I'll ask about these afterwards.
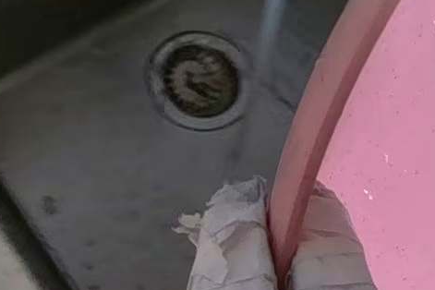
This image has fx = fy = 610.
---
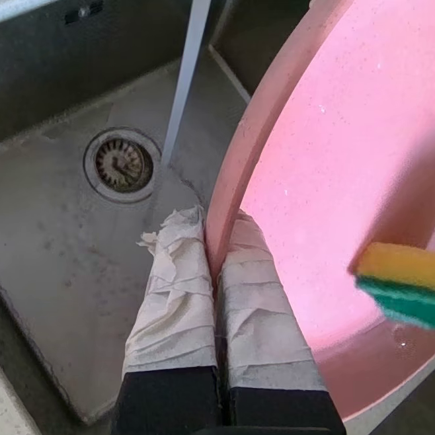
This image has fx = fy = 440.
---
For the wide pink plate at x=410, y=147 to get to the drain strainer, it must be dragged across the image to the left.
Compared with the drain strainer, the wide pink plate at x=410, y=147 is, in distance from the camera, closer.
